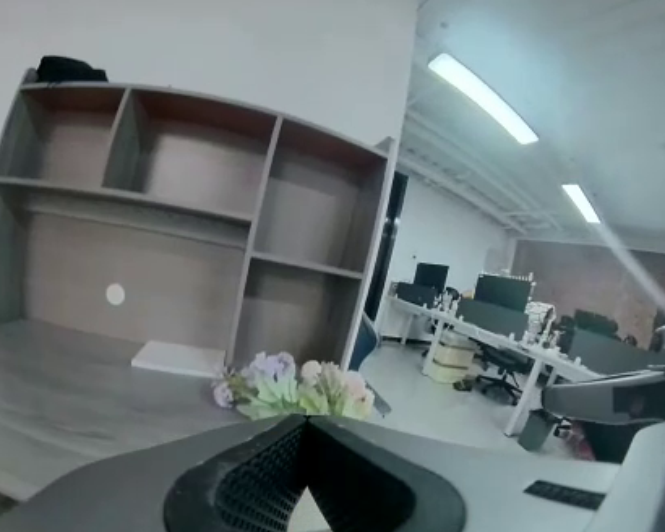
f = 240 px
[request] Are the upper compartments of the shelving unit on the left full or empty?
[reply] The upper compartments are empty.
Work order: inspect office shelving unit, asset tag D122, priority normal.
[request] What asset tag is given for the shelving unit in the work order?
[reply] Asset tag D122
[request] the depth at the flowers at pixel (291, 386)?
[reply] About 15.3 in from the camera.
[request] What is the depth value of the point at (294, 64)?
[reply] Roughly 21.4 in from the viewpoint.
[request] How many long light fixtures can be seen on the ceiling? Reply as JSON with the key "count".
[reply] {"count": 2}
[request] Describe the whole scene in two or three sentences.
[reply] A wood-look desk with a shelving unit stands against a white wall on the left, with a bunch of pale purple, pink and white flowers near its edge. On the right, an office area has white desks, dark monitors and chairs under ceiling lights. Dark gripper parts fill the bottom of the view.
